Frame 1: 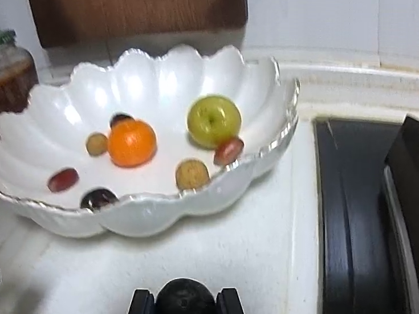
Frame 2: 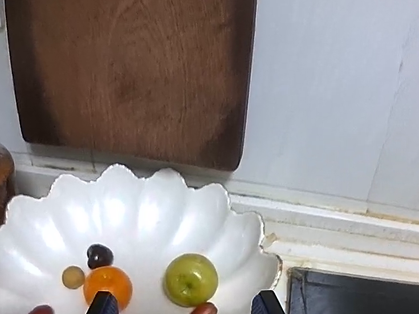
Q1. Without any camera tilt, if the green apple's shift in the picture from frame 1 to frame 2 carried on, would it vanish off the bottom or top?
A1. bottom

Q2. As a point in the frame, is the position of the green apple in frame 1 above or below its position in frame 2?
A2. above

